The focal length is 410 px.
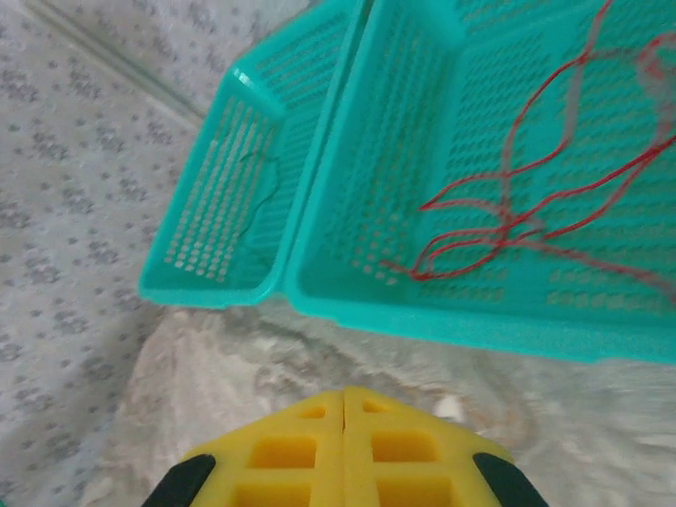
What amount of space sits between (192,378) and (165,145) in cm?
43.5

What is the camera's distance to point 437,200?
14.50 inches

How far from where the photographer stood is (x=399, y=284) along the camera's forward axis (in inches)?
13.65

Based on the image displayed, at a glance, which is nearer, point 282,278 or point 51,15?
point 282,278

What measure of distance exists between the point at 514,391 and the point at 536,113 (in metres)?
0.222

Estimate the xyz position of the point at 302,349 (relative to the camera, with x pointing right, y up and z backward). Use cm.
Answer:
(-3.7, -9.5, -41.1)

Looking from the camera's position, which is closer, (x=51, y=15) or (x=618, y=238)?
(x=618, y=238)

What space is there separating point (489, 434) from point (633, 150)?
21.2 cm

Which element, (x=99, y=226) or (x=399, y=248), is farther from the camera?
(x=99, y=226)

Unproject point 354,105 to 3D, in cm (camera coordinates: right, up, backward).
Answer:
(1.2, 12.3, -34.1)

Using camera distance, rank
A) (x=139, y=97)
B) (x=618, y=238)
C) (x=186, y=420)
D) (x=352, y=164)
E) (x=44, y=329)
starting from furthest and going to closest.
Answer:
(x=139, y=97)
(x=44, y=329)
(x=186, y=420)
(x=352, y=164)
(x=618, y=238)

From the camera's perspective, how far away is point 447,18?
1.337 ft

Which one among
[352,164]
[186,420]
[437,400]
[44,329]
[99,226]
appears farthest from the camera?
[99,226]

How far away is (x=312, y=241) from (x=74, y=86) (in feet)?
1.876

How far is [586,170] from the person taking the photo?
0.289m

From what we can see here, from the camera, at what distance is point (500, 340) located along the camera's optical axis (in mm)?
181

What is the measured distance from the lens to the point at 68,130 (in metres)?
0.627

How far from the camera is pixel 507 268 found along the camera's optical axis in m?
0.300

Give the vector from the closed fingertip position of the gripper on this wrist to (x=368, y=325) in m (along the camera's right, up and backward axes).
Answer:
(0.015, -0.005, -0.140)

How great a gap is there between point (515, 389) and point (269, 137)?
1.563 feet

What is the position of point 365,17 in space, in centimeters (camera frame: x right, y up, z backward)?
(2.5, 22.6, -39.2)

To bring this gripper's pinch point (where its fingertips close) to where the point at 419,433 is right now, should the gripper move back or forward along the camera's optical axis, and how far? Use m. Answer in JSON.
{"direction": "back", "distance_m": 0.022}

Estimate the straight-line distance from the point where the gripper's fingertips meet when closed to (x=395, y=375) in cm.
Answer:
24.8

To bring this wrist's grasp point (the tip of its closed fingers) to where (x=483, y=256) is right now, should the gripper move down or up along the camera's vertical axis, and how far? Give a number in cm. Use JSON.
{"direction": "up", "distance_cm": 3.4}

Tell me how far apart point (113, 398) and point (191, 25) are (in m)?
0.587

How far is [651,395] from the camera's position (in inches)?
8.72

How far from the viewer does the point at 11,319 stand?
1.874ft
